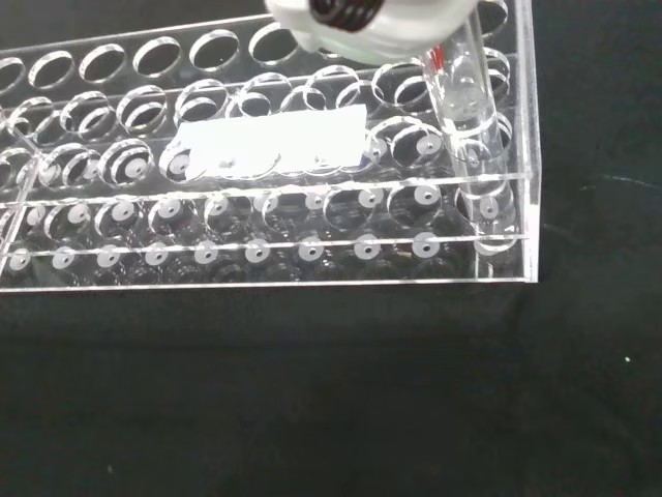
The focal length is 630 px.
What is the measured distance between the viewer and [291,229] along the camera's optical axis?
259 millimetres

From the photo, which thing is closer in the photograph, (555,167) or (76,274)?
(555,167)

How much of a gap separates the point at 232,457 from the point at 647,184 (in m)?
0.19

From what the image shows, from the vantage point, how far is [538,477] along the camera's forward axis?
206 mm

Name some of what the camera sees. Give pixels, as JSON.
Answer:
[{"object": "test tube", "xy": [467, 124]}]

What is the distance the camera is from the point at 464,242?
0.25m

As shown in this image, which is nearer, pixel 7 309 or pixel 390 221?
pixel 390 221

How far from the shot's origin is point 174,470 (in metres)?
0.24

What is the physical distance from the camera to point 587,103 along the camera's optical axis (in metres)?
0.27

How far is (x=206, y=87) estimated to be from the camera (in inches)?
9.48

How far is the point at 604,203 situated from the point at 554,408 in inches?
3.35

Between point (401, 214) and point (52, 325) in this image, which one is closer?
point (401, 214)

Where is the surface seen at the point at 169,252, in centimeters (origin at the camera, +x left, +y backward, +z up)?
(7.4, -28.3, -0.1)

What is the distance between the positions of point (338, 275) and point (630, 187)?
0.392 ft

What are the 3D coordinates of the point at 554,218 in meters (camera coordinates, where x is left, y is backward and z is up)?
(-0.087, -0.250, 0.012)

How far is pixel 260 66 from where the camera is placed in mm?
235

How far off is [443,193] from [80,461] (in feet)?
0.58

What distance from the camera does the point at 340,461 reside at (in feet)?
0.73
